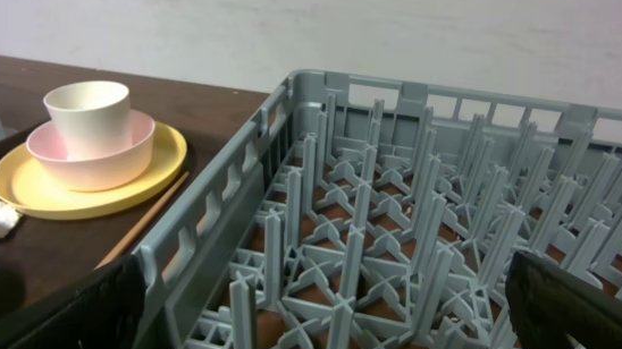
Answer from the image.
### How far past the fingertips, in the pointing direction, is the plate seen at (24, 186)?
~0.246 m

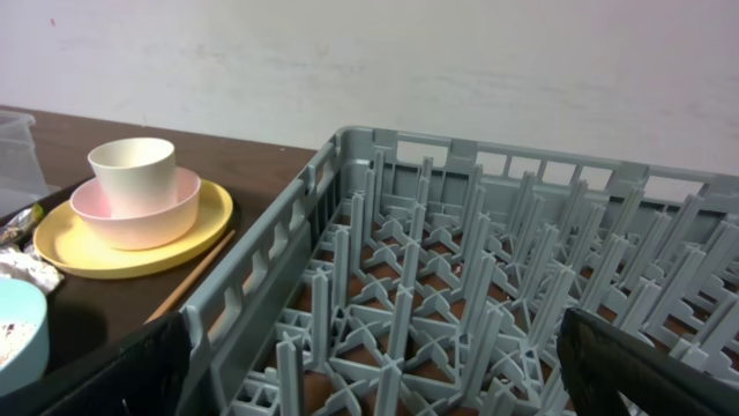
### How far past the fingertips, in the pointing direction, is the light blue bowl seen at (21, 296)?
~0.140 m

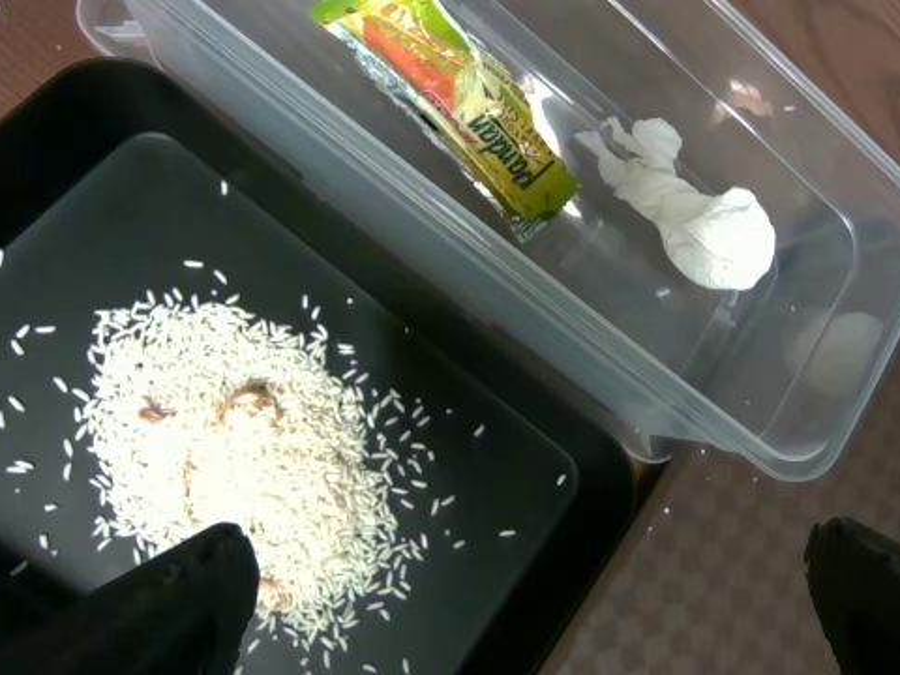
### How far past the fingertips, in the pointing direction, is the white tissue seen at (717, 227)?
~0.199 m

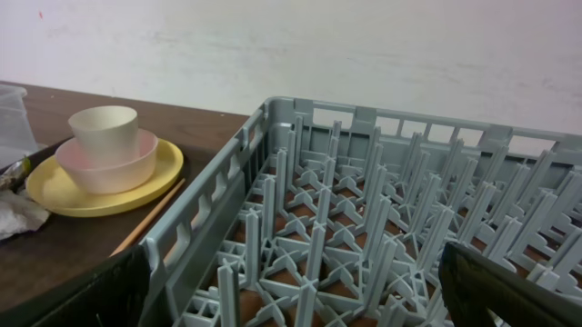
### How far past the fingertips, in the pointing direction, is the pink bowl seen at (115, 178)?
~0.243 m

